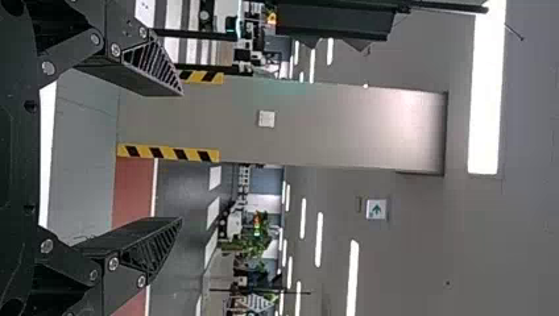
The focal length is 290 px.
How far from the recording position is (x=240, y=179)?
10.71 meters

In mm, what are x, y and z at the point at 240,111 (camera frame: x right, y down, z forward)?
(-315, -368, 2294)

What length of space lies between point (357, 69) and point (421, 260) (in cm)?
323.9

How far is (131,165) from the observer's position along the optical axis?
2.59 meters

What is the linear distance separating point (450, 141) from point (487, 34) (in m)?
0.82

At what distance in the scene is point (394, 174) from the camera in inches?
129.13

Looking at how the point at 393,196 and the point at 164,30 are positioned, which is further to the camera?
the point at 393,196

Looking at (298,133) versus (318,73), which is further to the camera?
(318,73)

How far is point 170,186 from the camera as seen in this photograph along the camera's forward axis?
3782mm

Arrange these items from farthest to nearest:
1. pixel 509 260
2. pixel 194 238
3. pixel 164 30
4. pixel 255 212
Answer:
pixel 255 212, pixel 194 238, pixel 164 30, pixel 509 260

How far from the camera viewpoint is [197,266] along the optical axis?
229.03 inches

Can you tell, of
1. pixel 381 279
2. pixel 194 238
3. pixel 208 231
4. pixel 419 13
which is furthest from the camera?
pixel 208 231

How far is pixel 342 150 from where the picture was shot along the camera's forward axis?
2335mm

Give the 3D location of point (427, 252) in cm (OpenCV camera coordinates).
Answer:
(132.6, 85.7, 254.1)

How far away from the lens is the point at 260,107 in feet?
7.57

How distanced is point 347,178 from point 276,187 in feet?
18.24

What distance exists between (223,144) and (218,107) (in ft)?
0.98

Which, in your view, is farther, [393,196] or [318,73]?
[318,73]

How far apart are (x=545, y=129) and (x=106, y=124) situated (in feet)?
9.07

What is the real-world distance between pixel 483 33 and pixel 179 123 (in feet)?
7.68

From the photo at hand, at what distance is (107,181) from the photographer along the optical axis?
2119 mm

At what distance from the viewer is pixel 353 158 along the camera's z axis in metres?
2.34

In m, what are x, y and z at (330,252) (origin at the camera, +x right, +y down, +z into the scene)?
(1.012, 1.919, 5.725)
